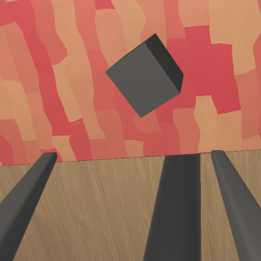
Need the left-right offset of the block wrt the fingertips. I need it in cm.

Right 0.5 cm.

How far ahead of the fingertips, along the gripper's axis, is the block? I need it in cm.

Approximately 10.6 cm.

